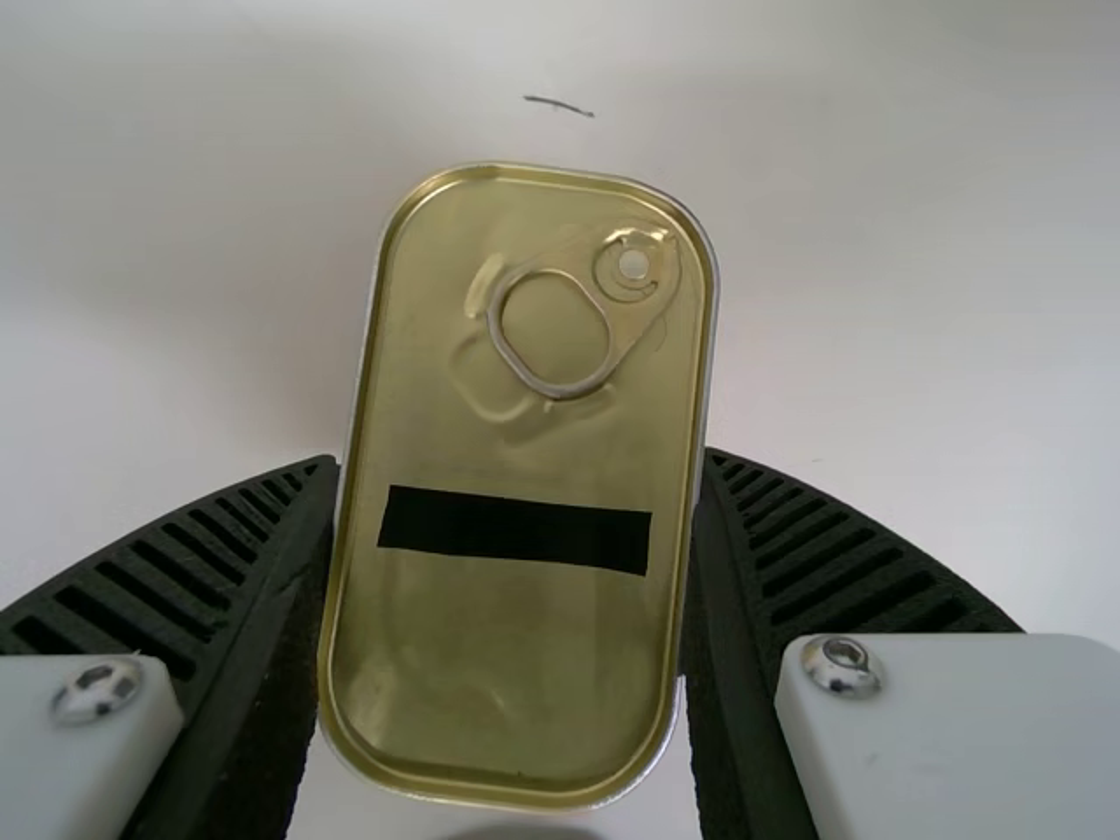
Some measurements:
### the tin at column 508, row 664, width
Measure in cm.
Looks like 5.8 centimetres.

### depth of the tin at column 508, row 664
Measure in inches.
About 4.3 inches from the camera.

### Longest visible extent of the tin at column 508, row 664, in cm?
Roughly 10.5 centimetres at its longest.

